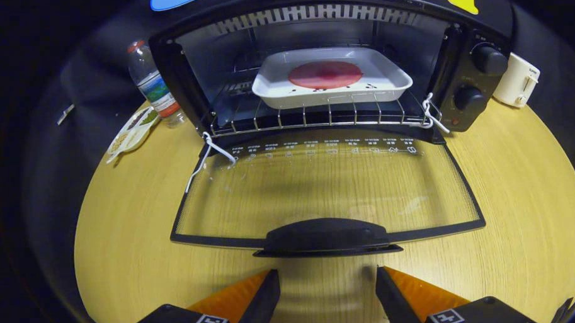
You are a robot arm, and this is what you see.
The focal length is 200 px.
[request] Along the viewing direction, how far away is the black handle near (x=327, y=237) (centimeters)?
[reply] The camera is 15.3 centimeters from the black handle near (x=327, y=237).
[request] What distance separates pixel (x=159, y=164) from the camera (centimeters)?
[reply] The camera is 27.4 centimeters from pixel (x=159, y=164).
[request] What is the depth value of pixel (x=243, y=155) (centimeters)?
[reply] 24.1 centimeters.
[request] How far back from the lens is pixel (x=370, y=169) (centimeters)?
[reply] Somewhere near 19.2 centimeters.
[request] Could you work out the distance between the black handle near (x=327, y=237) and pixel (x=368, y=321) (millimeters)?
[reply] They're about 90 millimeters apart.
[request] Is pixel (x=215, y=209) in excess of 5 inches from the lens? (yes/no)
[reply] Yes
